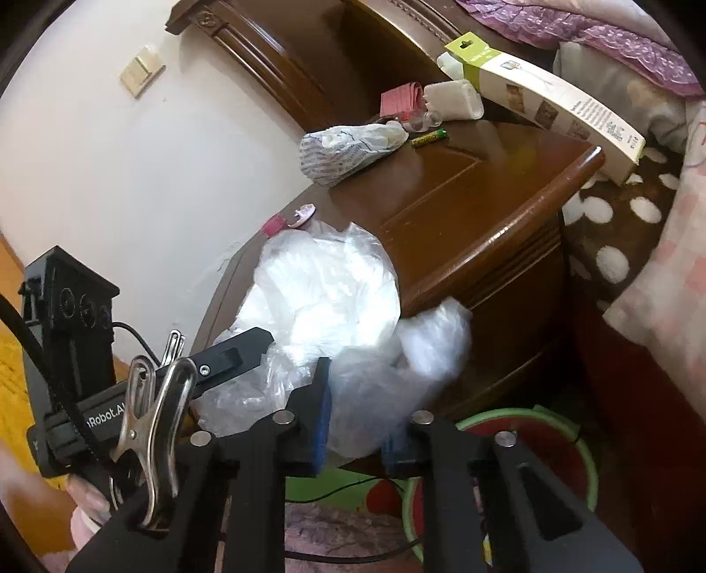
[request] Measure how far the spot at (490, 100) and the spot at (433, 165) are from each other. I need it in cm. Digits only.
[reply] 12
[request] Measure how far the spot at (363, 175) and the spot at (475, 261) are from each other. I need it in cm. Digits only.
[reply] 23
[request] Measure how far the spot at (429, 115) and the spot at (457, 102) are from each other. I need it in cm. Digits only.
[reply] 5
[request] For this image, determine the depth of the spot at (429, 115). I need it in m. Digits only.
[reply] 0.26
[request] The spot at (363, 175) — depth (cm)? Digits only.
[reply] 30
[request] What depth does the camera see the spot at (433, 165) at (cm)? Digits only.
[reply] 21
